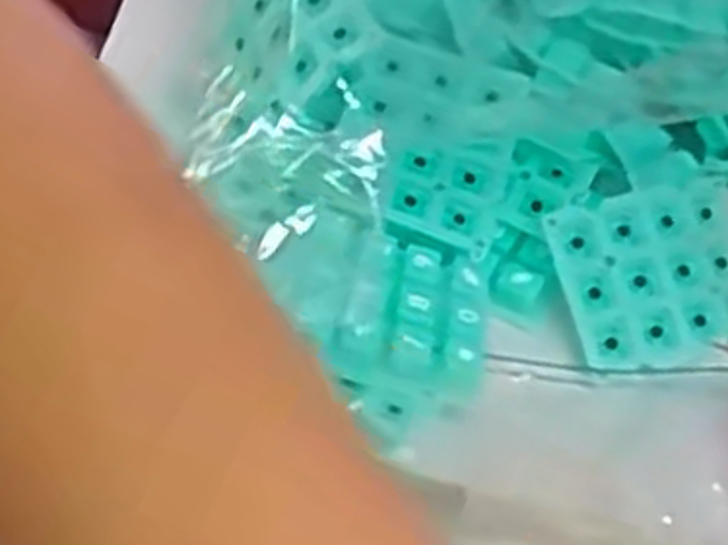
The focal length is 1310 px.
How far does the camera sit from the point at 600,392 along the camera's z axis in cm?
36.5

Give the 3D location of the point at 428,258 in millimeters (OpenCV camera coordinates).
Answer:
(18, -4, 367)

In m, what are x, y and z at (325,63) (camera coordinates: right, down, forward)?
(-0.011, -0.056, 0.352)

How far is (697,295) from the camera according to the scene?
37.9 centimetres

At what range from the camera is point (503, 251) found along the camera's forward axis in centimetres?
38.5

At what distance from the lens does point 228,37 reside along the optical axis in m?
0.384

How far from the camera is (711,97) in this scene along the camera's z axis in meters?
0.405

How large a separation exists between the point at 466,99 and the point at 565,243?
53 mm

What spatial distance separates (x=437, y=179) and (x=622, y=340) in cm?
6.9

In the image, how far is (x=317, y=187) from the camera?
357mm

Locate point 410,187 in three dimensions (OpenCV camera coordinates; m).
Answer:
(0.013, -0.024, 0.373)

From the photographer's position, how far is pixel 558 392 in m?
0.364

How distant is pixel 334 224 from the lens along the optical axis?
36.2cm

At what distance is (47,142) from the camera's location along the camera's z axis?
205mm
